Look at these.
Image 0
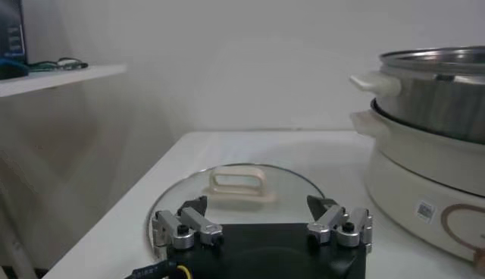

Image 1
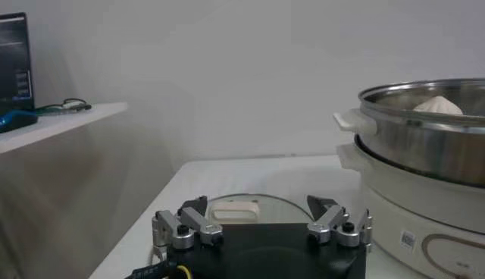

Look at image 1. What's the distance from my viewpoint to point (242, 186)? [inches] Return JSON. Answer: {"result_in": 23.6}
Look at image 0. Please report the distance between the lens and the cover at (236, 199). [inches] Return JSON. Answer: {"result_in": 16.4}
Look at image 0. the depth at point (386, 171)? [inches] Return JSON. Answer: {"result_in": 13.5}
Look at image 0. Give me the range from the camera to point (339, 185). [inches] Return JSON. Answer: {"result_in": 17.5}
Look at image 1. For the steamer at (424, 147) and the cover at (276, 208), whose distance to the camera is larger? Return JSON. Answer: {"result": "cover"}
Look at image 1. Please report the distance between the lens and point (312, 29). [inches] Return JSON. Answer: {"result_in": 24.9}
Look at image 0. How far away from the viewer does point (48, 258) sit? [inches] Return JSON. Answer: {"result_in": 43.4}
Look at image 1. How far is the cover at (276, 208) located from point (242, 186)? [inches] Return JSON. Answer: {"result_in": 5.1}
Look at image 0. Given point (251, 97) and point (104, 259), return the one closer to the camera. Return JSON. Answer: {"result": "point (104, 259)"}
